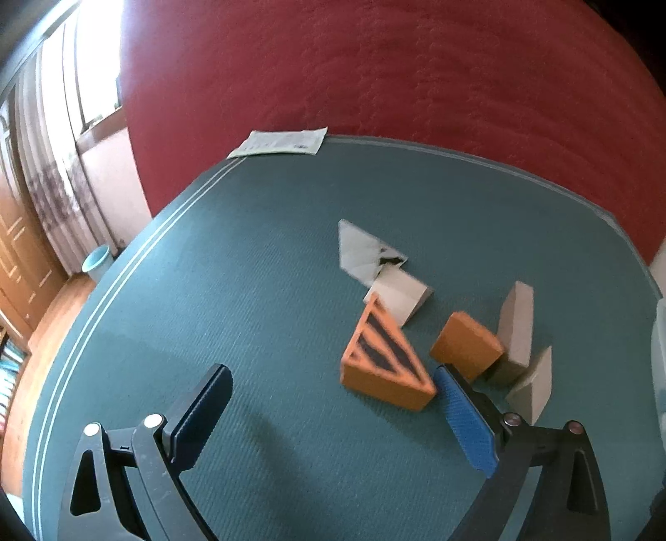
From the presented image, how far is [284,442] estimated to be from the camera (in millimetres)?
106

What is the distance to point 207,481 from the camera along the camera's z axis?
0.089 metres

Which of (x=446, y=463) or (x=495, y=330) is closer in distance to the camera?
(x=446, y=463)

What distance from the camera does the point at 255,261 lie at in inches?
7.31

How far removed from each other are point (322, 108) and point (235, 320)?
0.413 m

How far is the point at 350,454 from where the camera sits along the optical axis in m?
0.102

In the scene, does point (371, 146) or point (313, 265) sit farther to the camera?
point (371, 146)

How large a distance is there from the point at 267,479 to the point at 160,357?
10.0cm

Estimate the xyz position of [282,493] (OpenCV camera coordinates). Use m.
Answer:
(-0.024, 0.092, 0.089)

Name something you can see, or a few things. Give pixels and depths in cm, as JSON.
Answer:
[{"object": "striped orange wedge", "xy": [385, 366], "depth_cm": 10.5}, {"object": "paper slip", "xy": [280, 142], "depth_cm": 34.5}]

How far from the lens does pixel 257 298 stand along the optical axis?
0.534ft

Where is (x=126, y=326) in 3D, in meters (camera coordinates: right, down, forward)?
(-0.160, 0.026, 0.147)

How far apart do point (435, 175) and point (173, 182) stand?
2.000 ft

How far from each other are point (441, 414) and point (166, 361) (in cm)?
16.1

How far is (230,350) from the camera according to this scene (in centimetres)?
13.9

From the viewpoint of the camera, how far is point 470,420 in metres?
0.073

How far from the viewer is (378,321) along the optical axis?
0.122 m

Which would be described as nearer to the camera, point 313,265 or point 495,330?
point 495,330
